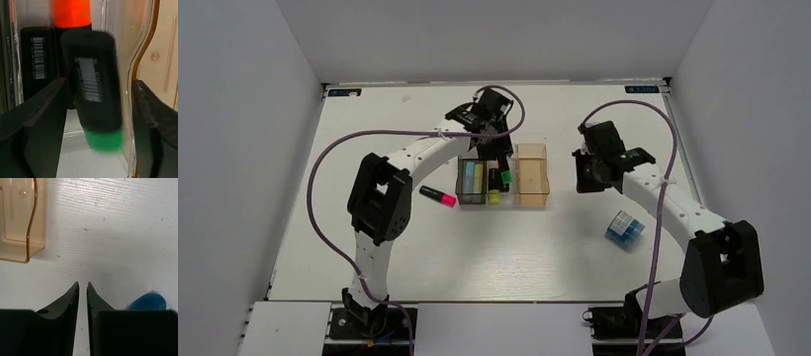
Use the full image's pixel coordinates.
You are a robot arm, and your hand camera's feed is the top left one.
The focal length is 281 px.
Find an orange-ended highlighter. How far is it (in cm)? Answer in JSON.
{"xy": [71, 1], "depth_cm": 19.2}
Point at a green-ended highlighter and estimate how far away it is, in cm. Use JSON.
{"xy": [89, 65], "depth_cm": 13.0}
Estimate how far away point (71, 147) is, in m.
0.265
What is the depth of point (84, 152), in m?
0.272
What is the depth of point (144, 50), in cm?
24.6
